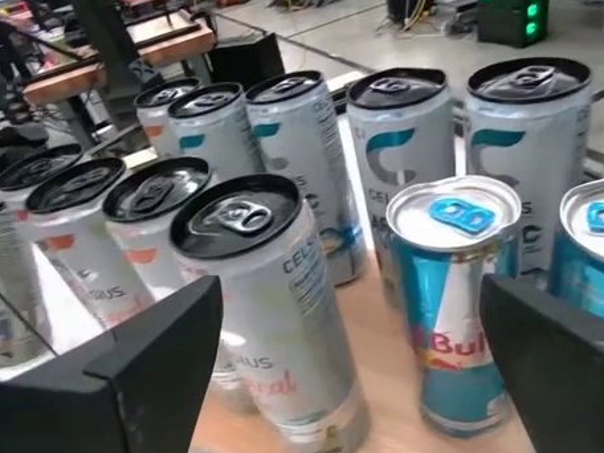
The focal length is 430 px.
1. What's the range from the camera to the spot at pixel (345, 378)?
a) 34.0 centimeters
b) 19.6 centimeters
b
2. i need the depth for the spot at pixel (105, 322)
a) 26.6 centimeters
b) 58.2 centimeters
a
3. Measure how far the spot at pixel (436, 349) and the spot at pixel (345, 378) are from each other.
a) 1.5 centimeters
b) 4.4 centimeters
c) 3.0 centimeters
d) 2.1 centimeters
b
